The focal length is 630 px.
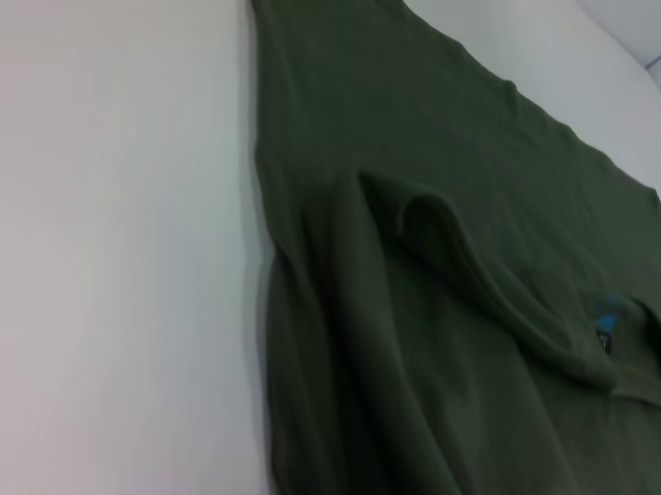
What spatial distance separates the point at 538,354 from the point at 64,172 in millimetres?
238

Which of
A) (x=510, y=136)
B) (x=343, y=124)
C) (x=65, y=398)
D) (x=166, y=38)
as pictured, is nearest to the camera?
(x=65, y=398)

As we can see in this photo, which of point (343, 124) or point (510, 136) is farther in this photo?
point (510, 136)

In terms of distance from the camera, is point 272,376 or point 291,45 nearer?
point 272,376

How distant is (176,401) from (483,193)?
0.854 ft

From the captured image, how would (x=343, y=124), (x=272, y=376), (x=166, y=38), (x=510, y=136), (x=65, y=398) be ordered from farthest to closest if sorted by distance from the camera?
(x=510, y=136), (x=343, y=124), (x=166, y=38), (x=272, y=376), (x=65, y=398)

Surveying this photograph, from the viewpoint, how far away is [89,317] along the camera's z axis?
0.17 m

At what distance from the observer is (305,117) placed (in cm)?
29.5

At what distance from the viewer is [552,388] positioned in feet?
1.02

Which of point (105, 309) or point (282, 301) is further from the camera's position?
point (282, 301)

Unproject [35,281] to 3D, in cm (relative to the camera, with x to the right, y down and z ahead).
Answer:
(-7.6, 0.8, 16.9)

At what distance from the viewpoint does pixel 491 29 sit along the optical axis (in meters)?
0.58

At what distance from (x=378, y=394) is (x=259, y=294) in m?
0.05

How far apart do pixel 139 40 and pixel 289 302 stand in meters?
0.12

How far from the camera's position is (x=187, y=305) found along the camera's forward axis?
0.646ft

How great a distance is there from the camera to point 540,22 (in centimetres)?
72.6

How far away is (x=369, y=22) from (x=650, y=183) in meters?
0.41

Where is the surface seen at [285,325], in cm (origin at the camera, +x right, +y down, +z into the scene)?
(-1.3, 2.6, 21.9)

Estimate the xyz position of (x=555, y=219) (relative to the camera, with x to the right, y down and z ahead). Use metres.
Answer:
(0.159, -0.022, 0.436)

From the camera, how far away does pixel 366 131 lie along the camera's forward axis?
32.6 cm

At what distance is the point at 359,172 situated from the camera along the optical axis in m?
0.29

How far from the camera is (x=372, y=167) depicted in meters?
0.31
